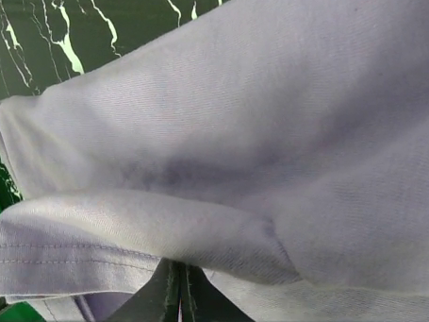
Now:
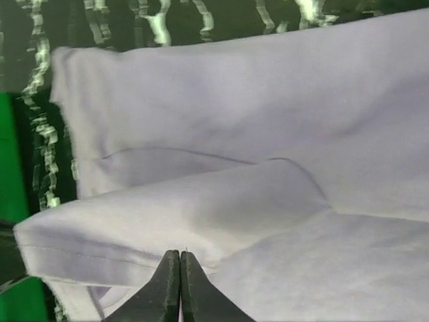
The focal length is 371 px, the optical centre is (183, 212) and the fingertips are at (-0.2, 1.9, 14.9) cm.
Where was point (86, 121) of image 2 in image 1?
[31, 182]
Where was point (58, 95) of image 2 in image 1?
[2, 157]
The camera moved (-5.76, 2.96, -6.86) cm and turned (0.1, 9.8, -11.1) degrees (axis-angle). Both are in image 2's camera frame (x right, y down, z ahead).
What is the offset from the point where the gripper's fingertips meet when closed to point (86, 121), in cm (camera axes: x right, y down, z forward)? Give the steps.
In image 1: (31, 182)
Lens distortion: small
With the camera's turn undone = (31, 182) rotated by (-0.1, -9.8, 11.1) degrees = (-39, 142)
Disparity in x = -39 - 86 = -125 px
Pixels from centre = -39 - 183 = -222 px
Depth = (focal length * move right - pixels from centre * move ahead) / disparity = (371 * (-5.76) - (-222) * (-6.86)) / (-125) = (-2136.96 - 1522.92) / (-125) = -3659.88 / (-125) = 29.3 cm
Right of the camera ~ -7.8 cm
Down from the camera ~ -7.3 cm
Offset = (right, down, depth) - fingertips = (-7.8, -7.3, 29.3) - (-0.2, 1.9, 14.9) = (-7.6, -9.2, 14.4) cm
Would closing now pinch that exact spot? no
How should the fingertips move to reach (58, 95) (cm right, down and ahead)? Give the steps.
In image 1: (2, 157)
Lens distortion: small
With the camera's turn undone = (2, 157) rotated by (-0.1, -9.8, 11.1) degrees = (-68, 108)
Disparity in x = -68 - 58 = -126 px
Pixels from centre = -68 - 183 = -251 px
Depth = (focal length * move right - pixels from centre * move ahead) / disparity = (371 * (-5.76) - (-251) * (-6.86)) / (-126) = (-2136.96 - 1721.86) / (-126) = -3858.82 / (-126) = 30.6 cm
Right of the camera = (x - centre x) * depth / focal length = (58 - 183) * 30.6 / 371 = -10.3 cm
Down from the camera = (y - centre y) * depth / focal length = (95 - 212) * 30.6 / 371 = -9.7 cm
Offset = (right, down, depth) - fingertips = (-10.3, -9.7, 30.6) - (-0.2, 1.9, 14.9) = (-10.1, -11.6, 15.7) cm
Would closing now pinch that exact spot? no
